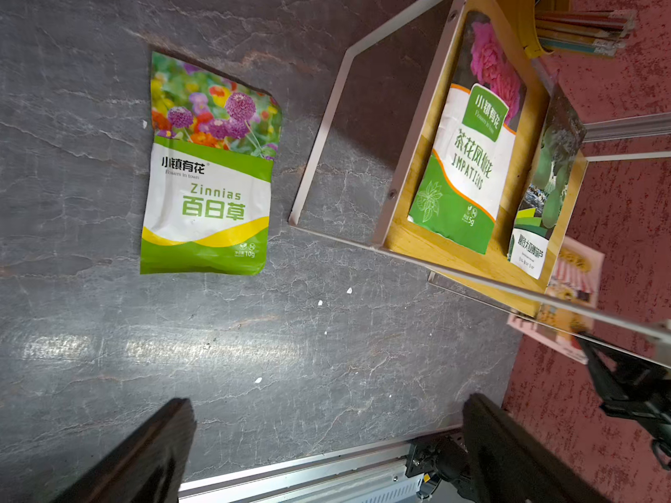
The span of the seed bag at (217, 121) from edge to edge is 0.110 metres.
